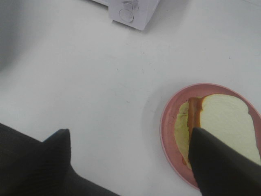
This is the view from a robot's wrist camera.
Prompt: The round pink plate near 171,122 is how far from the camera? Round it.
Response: 41 cm

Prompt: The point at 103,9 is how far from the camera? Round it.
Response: 54 cm

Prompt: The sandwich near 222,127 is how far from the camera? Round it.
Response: 36 cm

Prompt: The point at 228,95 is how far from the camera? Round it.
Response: 40 cm

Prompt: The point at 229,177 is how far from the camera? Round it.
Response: 8 cm

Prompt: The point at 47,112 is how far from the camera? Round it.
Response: 41 cm

